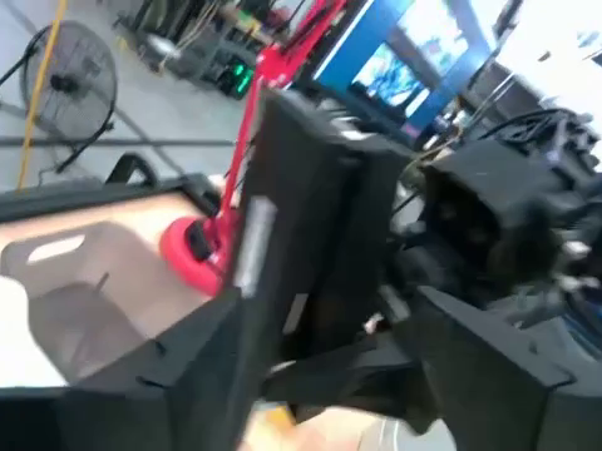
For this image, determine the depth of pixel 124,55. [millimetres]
~3817 millimetres
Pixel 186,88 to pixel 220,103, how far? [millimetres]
~462 millimetres
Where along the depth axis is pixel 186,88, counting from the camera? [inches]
~169.8 inches
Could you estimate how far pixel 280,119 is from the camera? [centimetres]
~12.1 centimetres
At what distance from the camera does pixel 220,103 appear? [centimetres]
~466.5 centimetres
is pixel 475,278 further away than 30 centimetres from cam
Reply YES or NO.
NO
